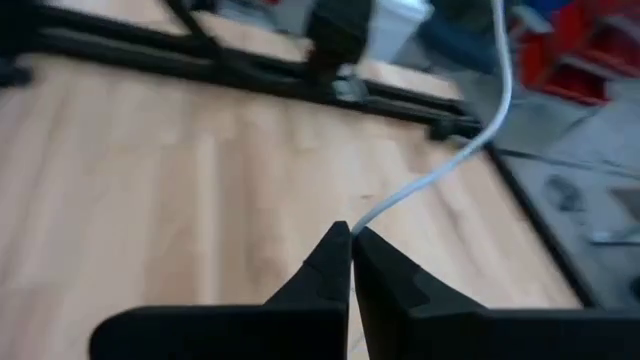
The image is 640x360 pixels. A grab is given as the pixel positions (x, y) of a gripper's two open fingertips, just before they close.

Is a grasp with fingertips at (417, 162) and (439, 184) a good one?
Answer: No

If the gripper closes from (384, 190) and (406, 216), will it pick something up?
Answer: Yes

